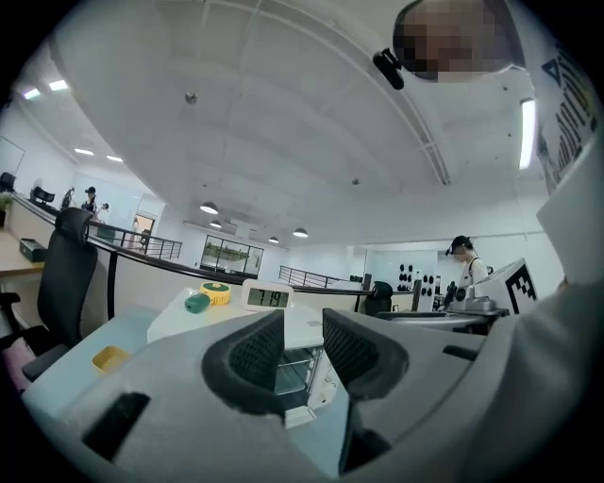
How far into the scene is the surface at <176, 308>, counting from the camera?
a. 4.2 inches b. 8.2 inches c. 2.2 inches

b

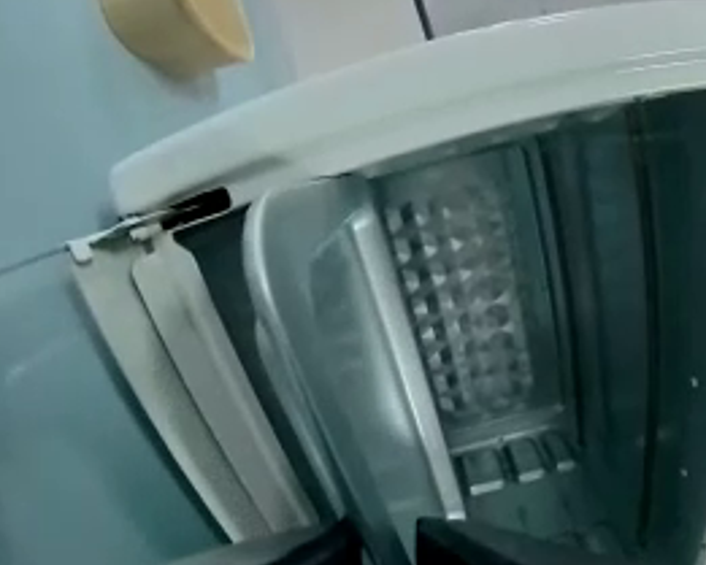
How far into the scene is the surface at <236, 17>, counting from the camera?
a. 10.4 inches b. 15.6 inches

a

